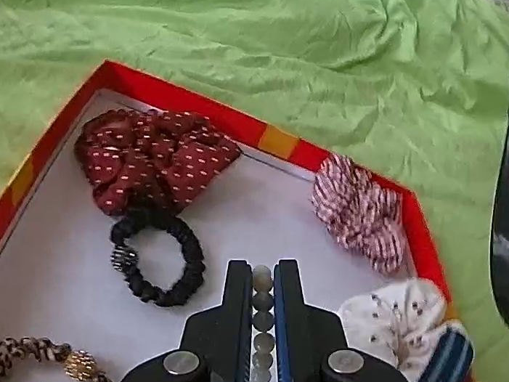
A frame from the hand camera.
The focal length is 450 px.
Question: Would the red-and-white striped scrunchie located at (358, 211) mostly fit inside a crop of the image's left half?
Answer: no

Question: Where would the red-and-white striped scrunchie located at (358, 211) land, top or bottom, once the image is given a quarter-turn clockwise?
Answer: bottom

Question: If you were moving the shallow red-rimmed cardboard box located at (115, 83) instead, would you move it left or right, as the camera sees it, to put it dead centre?
Answer: right

Question: Turning the camera which way, right or left, would succeed in moving the shallow red-rimmed cardboard box located at (115, 83) toward the centre of the frame?
Answer: left

